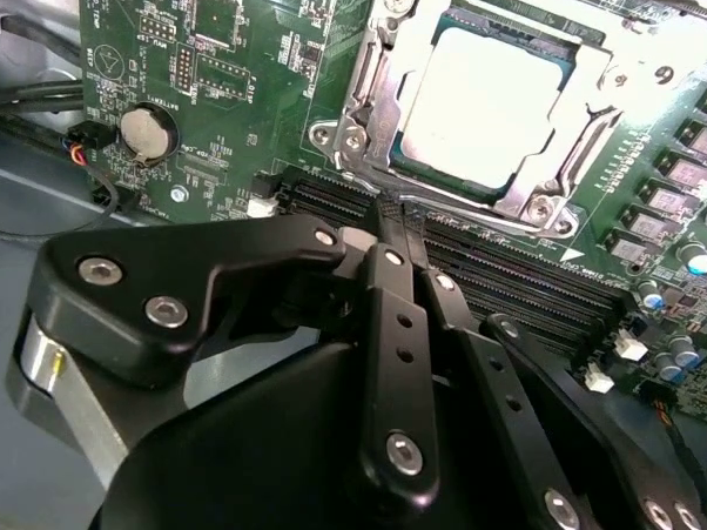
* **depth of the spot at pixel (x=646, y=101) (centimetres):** 14.0
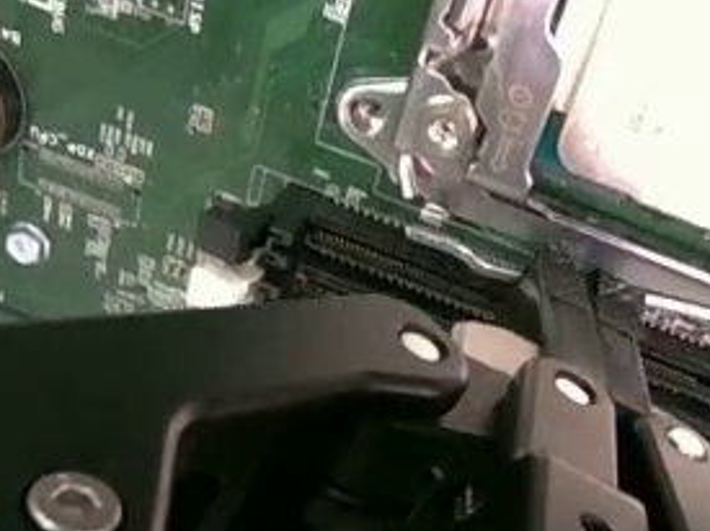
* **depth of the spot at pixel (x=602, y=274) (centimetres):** 15.4
